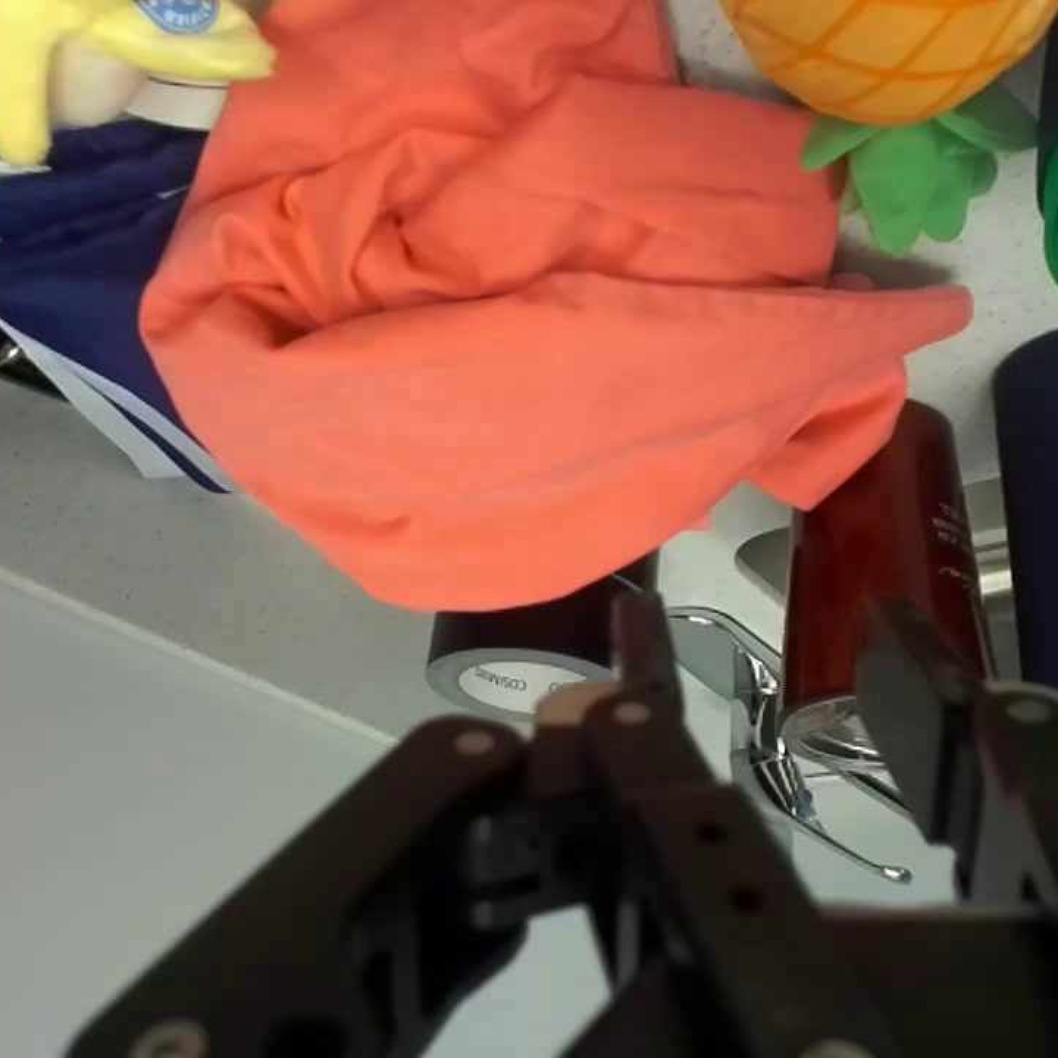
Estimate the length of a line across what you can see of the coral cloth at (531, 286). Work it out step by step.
Real size ≈ 19.9 cm
Opposite edges: (327, 556), (681, 89)
Size in the image = √((681 − 327)² + (556 − 89)²) = 586 px
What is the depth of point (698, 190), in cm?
32.9
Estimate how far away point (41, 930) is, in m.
0.480
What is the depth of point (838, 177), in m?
0.341
